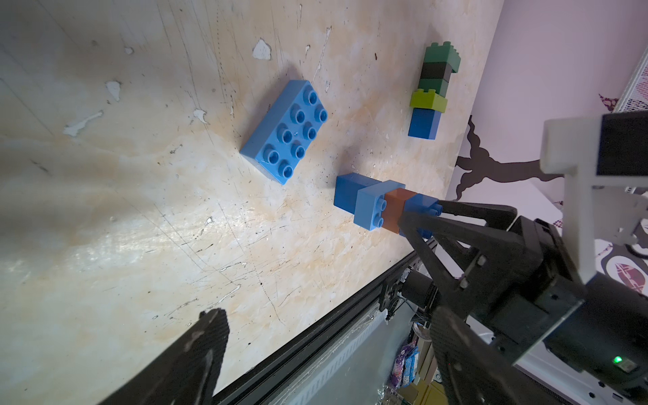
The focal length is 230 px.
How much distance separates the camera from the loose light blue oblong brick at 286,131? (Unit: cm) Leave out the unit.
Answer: 14.9
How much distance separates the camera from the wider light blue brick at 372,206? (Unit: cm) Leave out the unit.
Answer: 19.9
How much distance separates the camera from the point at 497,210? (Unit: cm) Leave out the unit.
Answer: 18.7
